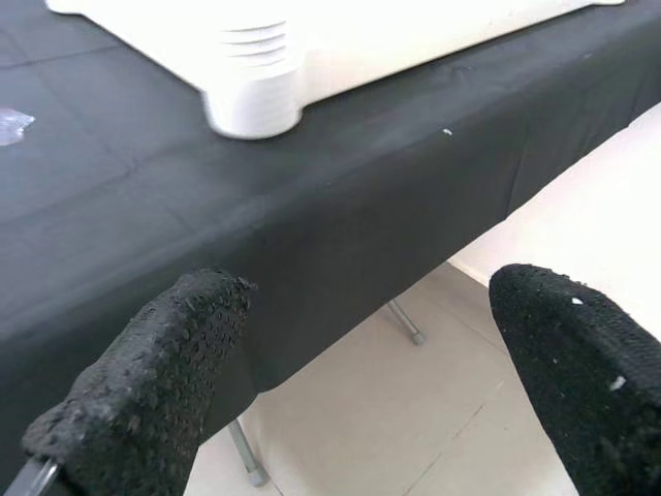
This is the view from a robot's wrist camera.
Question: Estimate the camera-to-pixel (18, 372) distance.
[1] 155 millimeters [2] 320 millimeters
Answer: 1

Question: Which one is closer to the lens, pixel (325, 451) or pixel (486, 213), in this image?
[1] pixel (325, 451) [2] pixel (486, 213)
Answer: 2

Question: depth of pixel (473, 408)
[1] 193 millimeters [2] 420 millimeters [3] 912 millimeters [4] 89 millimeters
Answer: 3

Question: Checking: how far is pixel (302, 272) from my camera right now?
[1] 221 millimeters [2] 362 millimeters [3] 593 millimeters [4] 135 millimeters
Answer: 1

